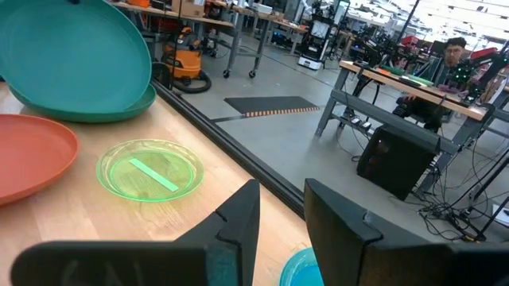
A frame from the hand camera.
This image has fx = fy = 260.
Determine whether the translucent blue plate at <301, 274> is positioned to the right of the gripper in the frame.
(A) No (B) Yes
(B) Yes

How far off is the small translucent lime plastic plate at <149, 170> from the hand's fingertips?
(A) 57.4 cm (B) 34.9 cm
(B) 34.9 cm

With respect to the gripper, is the red-orange plate at <37, 141> located on the left or on the right?
(A) left (B) right
(A) left

Give the along-axis distance from the fingertip plane to the translucent blue plate at <301, 274>.
(A) 3.8 cm (B) 14.2 cm (C) 7.4 cm
(B) 14.2 cm

How far is the red-orange plate at <37, 141> in front of your fingers, counting only the gripper's forward direction?
(A) 26.3 cm (B) 17.2 cm (C) 40.1 cm
(A) 26.3 cm

up/down in my cam frame to face the translucent blue plate at <301, 274>
(A) down (B) up
(A) down

